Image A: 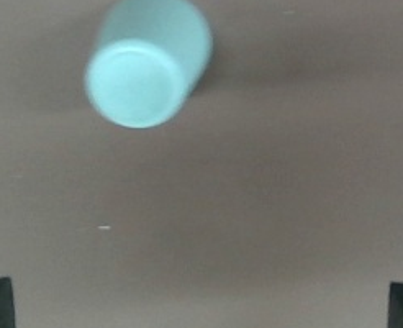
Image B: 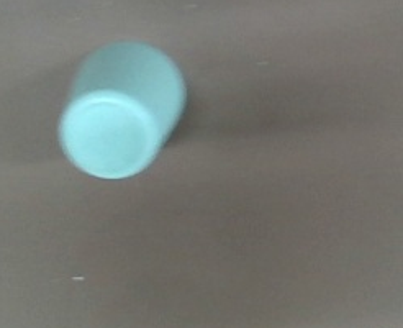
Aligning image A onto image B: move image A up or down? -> down
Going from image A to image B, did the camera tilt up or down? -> up
